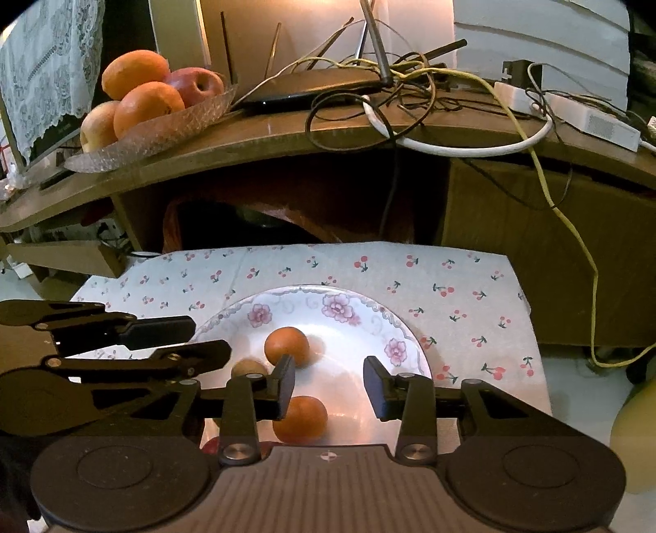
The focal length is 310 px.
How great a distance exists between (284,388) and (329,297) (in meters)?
0.122

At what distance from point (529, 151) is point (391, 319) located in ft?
0.603

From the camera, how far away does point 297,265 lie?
0.969ft

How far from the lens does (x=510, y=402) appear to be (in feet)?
0.229

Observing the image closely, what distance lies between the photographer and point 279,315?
23.1 centimetres

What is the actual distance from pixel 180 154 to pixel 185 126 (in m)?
0.032

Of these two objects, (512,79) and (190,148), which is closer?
(190,148)

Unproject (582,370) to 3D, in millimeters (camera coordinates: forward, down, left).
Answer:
(412, 155, -476)

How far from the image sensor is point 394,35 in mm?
414

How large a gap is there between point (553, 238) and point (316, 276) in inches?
9.30

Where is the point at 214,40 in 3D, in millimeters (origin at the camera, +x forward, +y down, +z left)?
(347, -407, 191)

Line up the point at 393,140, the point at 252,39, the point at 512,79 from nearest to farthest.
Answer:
the point at 393,140, the point at 512,79, the point at 252,39

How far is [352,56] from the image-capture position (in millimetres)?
459

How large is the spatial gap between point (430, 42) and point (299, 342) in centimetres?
56.7

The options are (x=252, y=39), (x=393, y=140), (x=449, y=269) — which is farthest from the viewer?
(x=252, y=39)

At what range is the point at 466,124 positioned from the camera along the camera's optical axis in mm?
211

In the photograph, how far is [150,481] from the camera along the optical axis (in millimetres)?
40

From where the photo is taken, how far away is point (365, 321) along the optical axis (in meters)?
0.209

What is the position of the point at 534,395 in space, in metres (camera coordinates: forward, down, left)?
(0.166, 0.074, -0.140)

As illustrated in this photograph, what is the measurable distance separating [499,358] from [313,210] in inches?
9.59

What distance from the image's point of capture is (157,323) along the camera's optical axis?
168mm

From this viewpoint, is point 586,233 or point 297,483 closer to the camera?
point 297,483

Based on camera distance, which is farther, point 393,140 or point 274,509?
point 393,140
